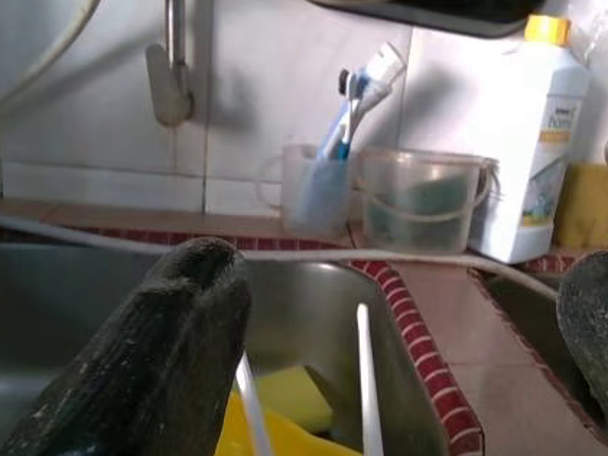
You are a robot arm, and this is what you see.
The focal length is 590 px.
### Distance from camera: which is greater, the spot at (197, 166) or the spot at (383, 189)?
Comparing the spot at (197, 166) with the spot at (383, 189), the object at greater depth is the spot at (197, 166).

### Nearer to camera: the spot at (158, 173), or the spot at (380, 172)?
Depth-wise, of the spot at (158, 173) and the spot at (380, 172), the nearer is the spot at (380, 172).

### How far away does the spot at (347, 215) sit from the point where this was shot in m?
The estimated depth of the spot at (347, 215) from the camera is 0.552 m.

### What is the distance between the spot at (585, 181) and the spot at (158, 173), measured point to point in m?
The 3D distance between the spot at (585, 181) and the spot at (158, 173) comes to 0.436 m.

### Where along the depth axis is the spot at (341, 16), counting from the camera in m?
From the lens, the spot at (341, 16) is about 0.549 m away.

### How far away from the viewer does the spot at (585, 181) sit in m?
The spot at (585, 181) sits 0.580 m from the camera.

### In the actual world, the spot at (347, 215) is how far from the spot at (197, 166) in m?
The distance separating the spot at (347, 215) and the spot at (197, 166) is roughly 0.158 m.

